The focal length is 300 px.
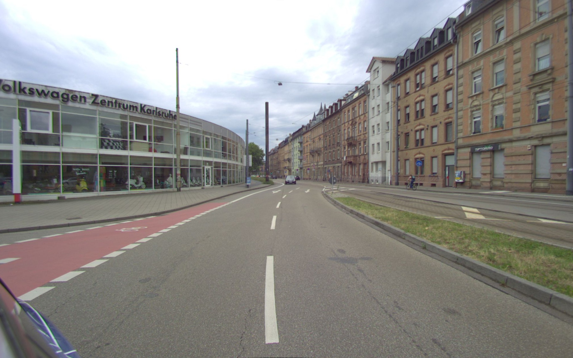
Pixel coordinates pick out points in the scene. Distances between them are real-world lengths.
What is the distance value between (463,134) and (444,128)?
2799 millimetres

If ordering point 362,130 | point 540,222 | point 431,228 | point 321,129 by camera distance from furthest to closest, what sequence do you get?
point 321,129 > point 362,130 > point 540,222 > point 431,228

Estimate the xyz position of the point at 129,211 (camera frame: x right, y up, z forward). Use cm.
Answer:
(-708, -151, 1383)

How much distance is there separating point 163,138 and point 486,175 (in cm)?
2944

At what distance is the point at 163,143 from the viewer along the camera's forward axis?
26.2 m

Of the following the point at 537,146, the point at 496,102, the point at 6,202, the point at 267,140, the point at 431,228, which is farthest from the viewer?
the point at 267,140

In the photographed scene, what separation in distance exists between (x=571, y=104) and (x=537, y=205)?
415 inches

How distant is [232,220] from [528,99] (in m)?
24.0

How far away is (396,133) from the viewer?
3863 cm

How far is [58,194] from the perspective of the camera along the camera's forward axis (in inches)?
799

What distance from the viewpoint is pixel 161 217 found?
12012 millimetres

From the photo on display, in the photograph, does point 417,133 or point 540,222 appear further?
point 417,133

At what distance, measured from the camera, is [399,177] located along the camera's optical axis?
39502 mm

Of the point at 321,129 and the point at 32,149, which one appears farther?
the point at 321,129

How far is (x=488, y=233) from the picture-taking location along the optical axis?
20.7 feet

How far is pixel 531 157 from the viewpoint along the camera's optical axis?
21.7m

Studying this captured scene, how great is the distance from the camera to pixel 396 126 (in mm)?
38584

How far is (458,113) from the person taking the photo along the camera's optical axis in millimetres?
28992

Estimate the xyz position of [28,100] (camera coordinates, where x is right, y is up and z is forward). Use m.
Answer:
(-16.01, 4.76, 18.83)

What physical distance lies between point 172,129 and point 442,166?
27444 mm

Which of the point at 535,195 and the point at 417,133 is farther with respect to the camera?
the point at 417,133

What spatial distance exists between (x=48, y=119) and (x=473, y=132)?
35872 mm

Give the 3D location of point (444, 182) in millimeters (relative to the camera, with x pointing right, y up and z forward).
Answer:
(17070, -432, 31220)
